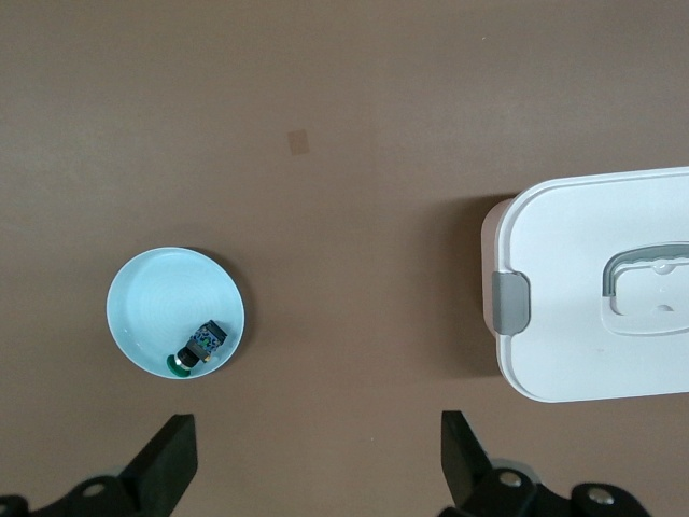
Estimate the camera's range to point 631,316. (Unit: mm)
428 mm
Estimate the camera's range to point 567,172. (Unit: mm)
550 mm
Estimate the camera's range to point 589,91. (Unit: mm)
533 mm
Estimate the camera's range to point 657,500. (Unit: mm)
638 mm
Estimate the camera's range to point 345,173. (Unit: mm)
549 mm
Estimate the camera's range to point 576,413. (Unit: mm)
611 mm
